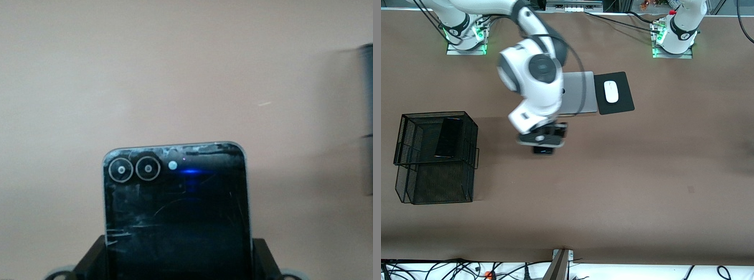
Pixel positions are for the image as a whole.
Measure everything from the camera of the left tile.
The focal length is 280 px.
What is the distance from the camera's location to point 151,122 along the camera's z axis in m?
0.393

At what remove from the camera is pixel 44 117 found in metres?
0.389

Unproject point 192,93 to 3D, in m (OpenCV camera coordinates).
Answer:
(0.008, -0.065, 0.394)

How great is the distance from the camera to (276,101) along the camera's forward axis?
39.8 cm

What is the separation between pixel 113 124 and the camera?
39.1cm

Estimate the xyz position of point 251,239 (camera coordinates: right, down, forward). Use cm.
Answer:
(3.4, 5.2, 14.1)

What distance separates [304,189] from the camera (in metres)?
0.398

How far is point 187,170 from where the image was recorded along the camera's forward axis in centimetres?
14.4

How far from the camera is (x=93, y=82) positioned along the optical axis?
391mm

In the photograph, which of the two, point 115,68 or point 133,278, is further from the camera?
point 115,68

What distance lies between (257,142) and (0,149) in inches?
13.96

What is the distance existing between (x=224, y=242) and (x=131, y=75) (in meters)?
0.305

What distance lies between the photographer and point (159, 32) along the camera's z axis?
0.394m

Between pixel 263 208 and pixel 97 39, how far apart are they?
33.3 cm

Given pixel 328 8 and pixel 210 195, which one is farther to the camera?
pixel 328 8

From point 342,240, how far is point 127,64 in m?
0.407

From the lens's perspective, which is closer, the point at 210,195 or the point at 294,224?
the point at 210,195
